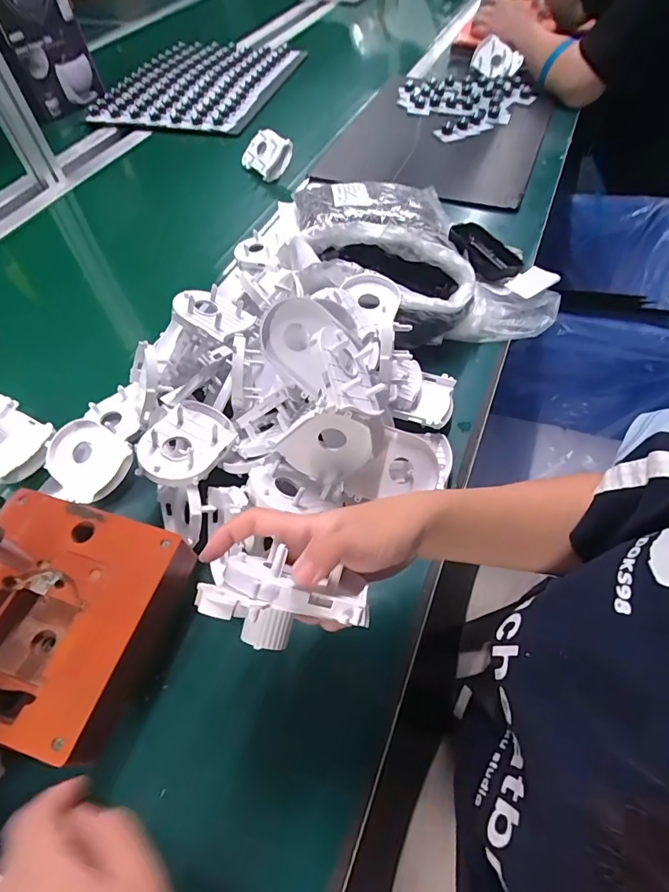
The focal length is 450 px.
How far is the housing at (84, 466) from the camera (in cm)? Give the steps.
Edge pixels: (45, 461), (132, 461)
Real span ≈ 8.8 cm
Span in the image = 132 - 45 = 87 px
Depth = focal length * real span / span in the image = 450 * 8.8 / 87 = 45.5 cm
